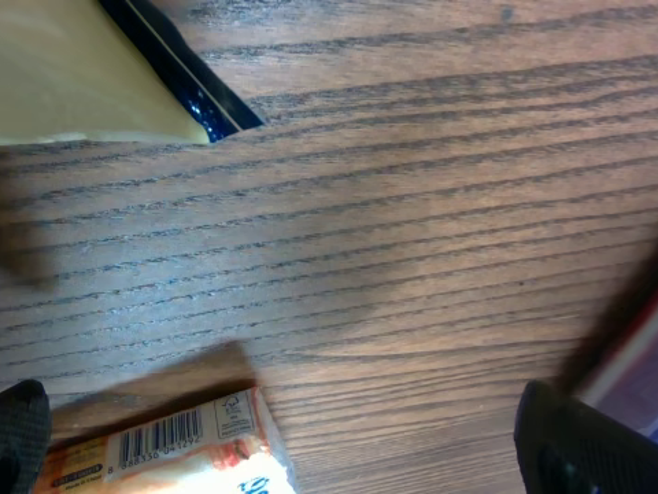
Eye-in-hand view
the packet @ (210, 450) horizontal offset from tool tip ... left 17 millimetres
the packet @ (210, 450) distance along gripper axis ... 16 millimetres
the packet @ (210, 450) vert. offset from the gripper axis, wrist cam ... down 34 millimetres
